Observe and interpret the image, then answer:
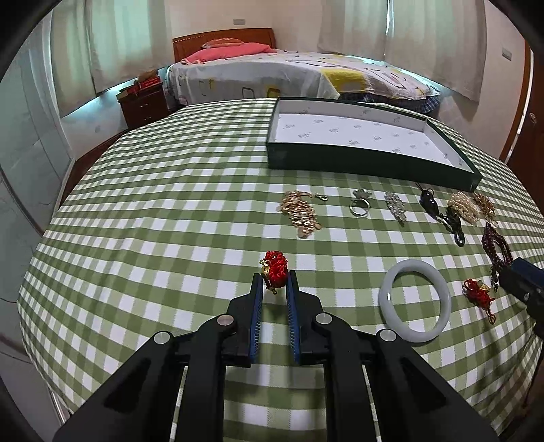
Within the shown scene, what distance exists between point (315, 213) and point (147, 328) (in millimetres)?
173

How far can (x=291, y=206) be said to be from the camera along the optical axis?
19.1cm

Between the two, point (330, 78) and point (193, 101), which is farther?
point (193, 101)

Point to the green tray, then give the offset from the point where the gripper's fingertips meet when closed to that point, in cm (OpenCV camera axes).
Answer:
(357, 163), offset (9.4, -10.8, 8.6)

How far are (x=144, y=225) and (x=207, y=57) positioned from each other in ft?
6.69

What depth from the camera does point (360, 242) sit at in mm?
168

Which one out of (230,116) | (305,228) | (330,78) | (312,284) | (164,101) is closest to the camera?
(312,284)

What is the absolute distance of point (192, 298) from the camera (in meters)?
0.14

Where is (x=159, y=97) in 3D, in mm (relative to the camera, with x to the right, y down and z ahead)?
(-1096, -1241, 1471)

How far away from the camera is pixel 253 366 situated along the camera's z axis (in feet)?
0.35

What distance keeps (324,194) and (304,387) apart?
6.82 inches

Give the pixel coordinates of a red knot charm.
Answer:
[274,268]

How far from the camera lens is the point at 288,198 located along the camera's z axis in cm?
19.8

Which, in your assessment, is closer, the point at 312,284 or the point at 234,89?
the point at 312,284

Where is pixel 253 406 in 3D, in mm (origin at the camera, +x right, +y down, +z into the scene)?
(-13, 107, 90)

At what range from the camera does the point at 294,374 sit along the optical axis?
0.341ft

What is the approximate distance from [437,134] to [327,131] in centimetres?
24.3

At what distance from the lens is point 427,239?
0.542 ft

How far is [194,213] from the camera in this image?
7.71 inches

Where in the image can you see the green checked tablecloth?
(153,221)
